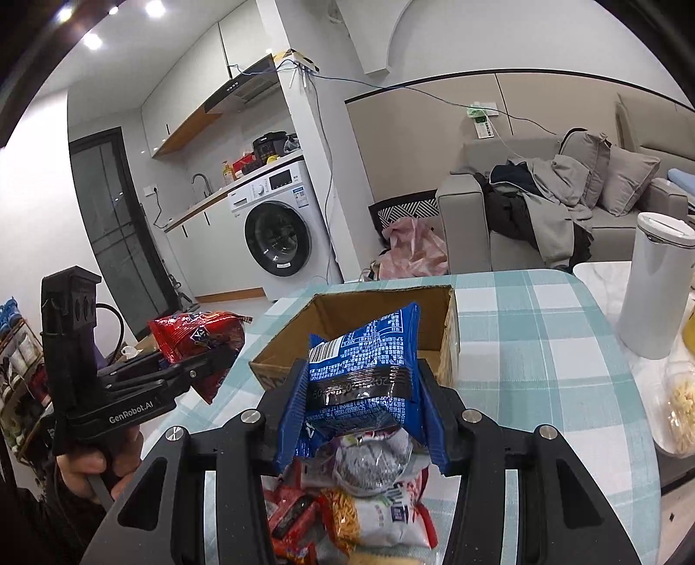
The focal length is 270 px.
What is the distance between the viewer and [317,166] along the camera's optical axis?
52.52 inches

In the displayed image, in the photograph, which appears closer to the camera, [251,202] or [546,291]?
[546,291]

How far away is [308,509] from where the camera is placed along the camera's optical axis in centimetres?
17.7

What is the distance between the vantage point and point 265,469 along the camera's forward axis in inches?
2.44

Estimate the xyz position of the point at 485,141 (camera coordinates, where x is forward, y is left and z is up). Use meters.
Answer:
(1.286, -0.775, 0.975)

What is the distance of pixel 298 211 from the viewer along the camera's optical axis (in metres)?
1.49

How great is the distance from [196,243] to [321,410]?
2596mm

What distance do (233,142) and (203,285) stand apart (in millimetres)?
1467

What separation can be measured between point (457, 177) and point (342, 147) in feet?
2.38

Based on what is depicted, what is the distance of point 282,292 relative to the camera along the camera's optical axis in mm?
1905

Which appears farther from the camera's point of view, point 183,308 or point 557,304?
point 183,308

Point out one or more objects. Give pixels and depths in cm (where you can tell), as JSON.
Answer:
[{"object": "red bag", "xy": [195, 343]}, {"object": "box", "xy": [360, 313], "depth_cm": 37.5}, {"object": "blue snack bag", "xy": [365, 360], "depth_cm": 10.4}]

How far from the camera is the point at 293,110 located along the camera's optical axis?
1.17 meters

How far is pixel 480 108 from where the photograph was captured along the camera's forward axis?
121.1 centimetres

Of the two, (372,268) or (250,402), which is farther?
(372,268)

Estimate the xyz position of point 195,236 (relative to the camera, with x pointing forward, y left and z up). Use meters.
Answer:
(2.086, 1.524, 0.602)

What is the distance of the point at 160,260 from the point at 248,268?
1149 millimetres

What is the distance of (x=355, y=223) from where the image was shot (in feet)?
5.22
